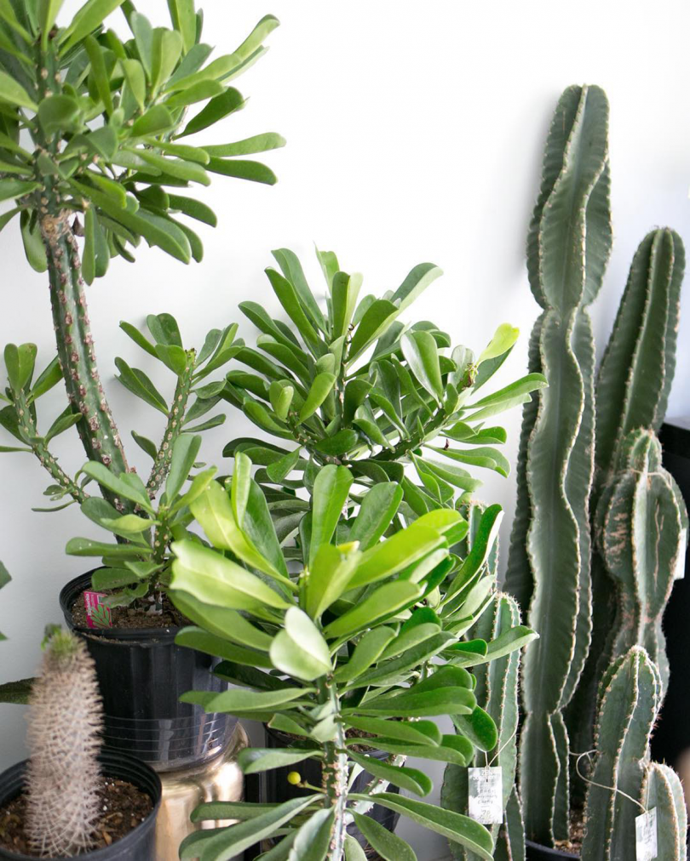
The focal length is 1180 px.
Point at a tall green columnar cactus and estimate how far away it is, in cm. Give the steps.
Position in the image: (560, 443)
Opposite edges: (544, 841), (580, 87)
Span in pixels = sqrt((580 - 544)^2 + (841 - 87)^2) = 755 px
Real span: about 116.4 cm
Depth = focal length * real span / span in pixels = 1180 * 116.4 / 755 = 181.9 cm
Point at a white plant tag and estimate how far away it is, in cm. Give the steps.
Position in the image: (485, 795)
Opposite edges: (485, 766), (487, 823)
Span in pixels = sqrt((487 - 485)^2 + (823 - 766)^2) = 57 px
Real span: about 7.6 cm
Depth = focal length * real span / span in pixels = 1180 * 7.6 / 57 = 157.3 cm
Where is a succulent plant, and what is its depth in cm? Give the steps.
Position in the image: (366, 393)
Opposite edges: (237, 355), (503, 432)
Span in pixels = sqrt((503 - 237)^2 + (432 - 355)^2) = 277 px
Real span: about 33.3 cm
Depth = focal length * real span / span in pixels = 1180 * 33.3 / 277 = 141.9 cm
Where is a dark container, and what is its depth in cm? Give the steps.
Position in the image: (152, 692)
Opposite edges: (68, 584), (206, 760)
Span in pixels = sqrt((206 - 68)^2 + (760 - 584)^2) = 224 px
Real span: about 25.3 cm
Depth = focal length * real span / span in pixels = 1180 * 25.3 / 224 = 133.3 cm
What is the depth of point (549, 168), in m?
1.800
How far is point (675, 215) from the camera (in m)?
1.965
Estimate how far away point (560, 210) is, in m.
1.794
